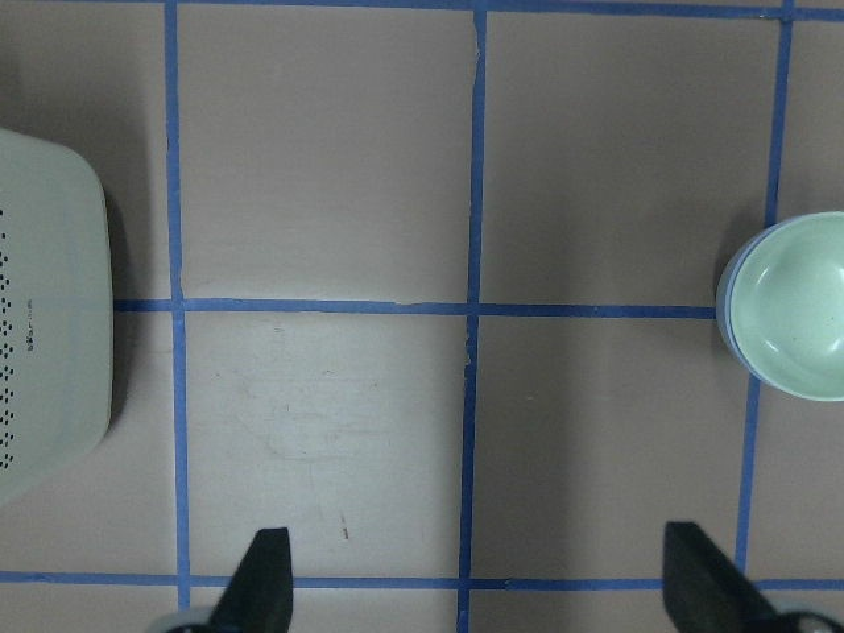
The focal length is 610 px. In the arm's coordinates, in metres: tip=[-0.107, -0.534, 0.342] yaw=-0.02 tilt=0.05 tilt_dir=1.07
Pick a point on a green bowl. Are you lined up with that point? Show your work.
Green bowl: at (781, 289)
Where the gripper would land: (433, 361)
Error right in the image ~ 0.281 m
Error up in the image ~ 0.053 m
Image right, in the arm's axes = (cos(yaw), sin(yaw)) = (cos(-0.02), sin(-0.02)) = (1.000, -0.020)
Image up, in the arm's axes = (-sin(yaw), cos(yaw)) = (0.020, 1.000)
Move = error right * image right + error up * image up = 0.281 * (1.000, -0.020) + 0.053 * (0.020, 1.000) = (0.282, 0.047) m
Target = tip + move = (-0.107, -0.534) + (0.282, 0.047) = (0.175, -0.487) m
Distance to move = sqrt(0.282**2 + 0.047**2) = 0.286 m
Lined up (within 0.02 m)? 0.286 >= 0.02, so no
